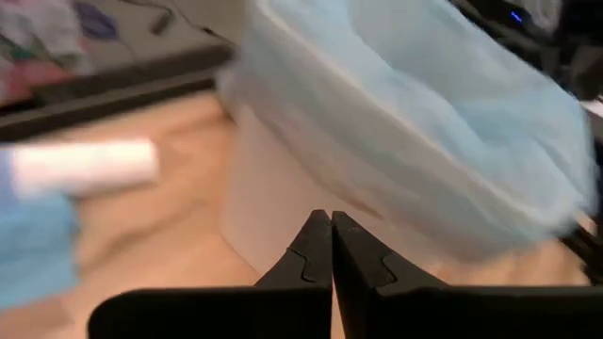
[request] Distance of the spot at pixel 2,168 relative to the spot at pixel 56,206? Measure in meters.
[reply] approx. 0.06m
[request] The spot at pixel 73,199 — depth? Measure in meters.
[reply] approx. 0.35m
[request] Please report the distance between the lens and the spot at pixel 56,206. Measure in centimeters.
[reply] approx. 31cm
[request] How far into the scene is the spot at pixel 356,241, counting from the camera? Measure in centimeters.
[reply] approx. 8cm
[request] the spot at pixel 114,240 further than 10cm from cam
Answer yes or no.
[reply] yes
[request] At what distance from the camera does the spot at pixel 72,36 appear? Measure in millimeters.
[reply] approx. 1020mm
